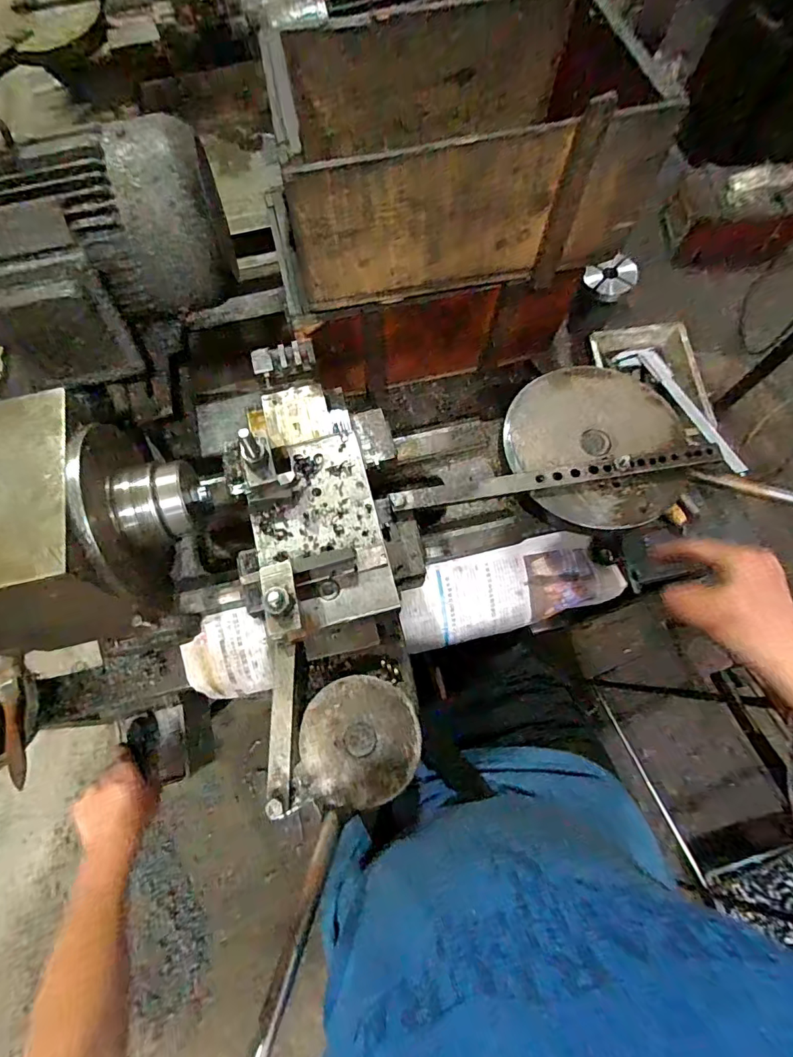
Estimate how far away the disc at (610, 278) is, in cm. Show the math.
Endpoints: (593, 297), (636, 263)
True size ≈ 7.4 cm
Apparent size = √((636 − 593)² + (297 − 263)²) = 55 px
Focal length ≈ 480 px
Distance from the camera = focal length × true size ÷ apparent size = 480 × 7.4 ÷ 55 = 64.6 cm
